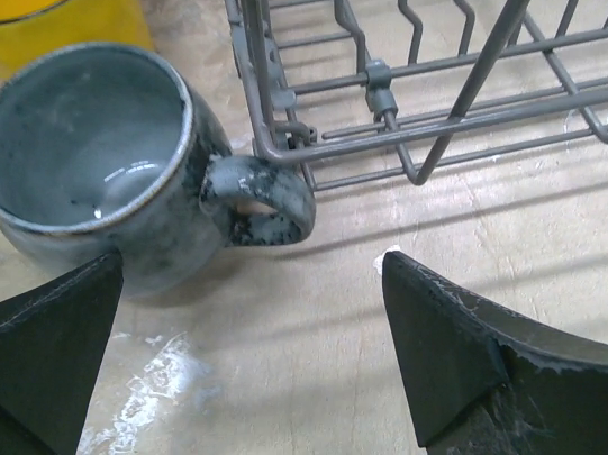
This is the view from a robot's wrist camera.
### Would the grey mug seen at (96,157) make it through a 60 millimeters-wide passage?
nope

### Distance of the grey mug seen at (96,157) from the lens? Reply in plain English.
The distance from the camera to the grey mug seen at (96,157) is 21.4 centimeters.

